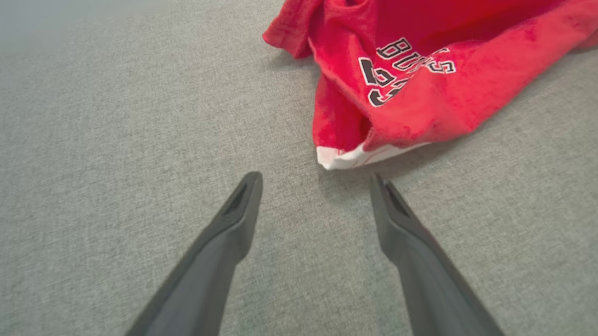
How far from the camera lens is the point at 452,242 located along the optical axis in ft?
0.40

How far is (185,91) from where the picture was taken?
0.18 m

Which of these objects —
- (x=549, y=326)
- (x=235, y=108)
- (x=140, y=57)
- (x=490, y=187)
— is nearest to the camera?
(x=549, y=326)

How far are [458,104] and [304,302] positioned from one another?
0.416 feet

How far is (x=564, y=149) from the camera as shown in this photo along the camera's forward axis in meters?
0.14

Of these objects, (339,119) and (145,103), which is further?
(145,103)

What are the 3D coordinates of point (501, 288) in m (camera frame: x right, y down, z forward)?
(0.088, 0.052, 0.112)

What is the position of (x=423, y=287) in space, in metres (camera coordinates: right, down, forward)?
(0.031, 0.029, 0.065)

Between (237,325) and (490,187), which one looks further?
(490,187)

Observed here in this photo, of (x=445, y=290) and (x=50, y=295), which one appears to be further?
(x=50, y=295)

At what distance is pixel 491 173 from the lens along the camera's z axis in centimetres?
13.5

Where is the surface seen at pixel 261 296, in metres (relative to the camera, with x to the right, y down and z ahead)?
(-0.016, 0.055, 0.116)

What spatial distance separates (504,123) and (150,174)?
0.20 metres

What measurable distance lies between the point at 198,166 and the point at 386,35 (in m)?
0.14

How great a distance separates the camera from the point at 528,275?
11.3cm

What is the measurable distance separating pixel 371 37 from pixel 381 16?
18 millimetres

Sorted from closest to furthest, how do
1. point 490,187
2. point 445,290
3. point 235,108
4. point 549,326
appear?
point 445,290 < point 549,326 < point 490,187 < point 235,108

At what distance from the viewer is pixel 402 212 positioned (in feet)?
0.28

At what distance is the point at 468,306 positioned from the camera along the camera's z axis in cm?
5.7

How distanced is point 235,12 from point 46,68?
0.17 metres

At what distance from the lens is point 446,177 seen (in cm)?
13.6

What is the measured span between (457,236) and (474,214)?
0.01 m

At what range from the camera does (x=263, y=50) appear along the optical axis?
20.3 cm
